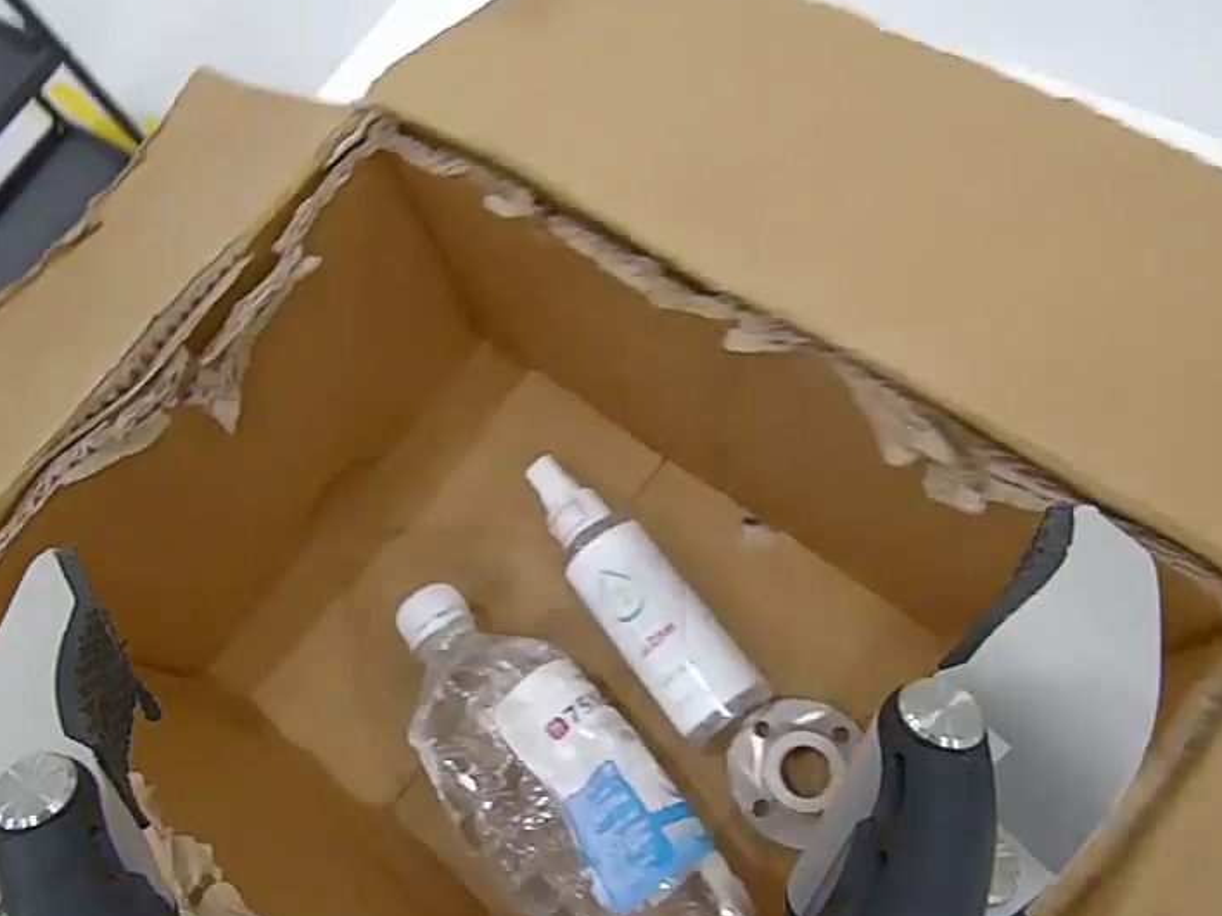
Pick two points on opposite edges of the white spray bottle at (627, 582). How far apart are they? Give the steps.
True span ≈ 14.2 cm
Edge pixels: (536, 460), (734, 724)
Span in the image = √((734 - 536)² + (724 - 460)²) = 330 px
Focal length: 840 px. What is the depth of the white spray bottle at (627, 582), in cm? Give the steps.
Distance from the camera = focal length · true span / span in the image = 840 · 14.2 / 330 = 36.1 cm
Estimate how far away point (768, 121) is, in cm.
25.3
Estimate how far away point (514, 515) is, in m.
0.403
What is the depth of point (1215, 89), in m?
1.108
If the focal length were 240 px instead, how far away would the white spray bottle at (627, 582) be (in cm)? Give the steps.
Distance from the camera = focal length · true span / span in the image = 240 · 14.2 / 330 = 10.3 cm
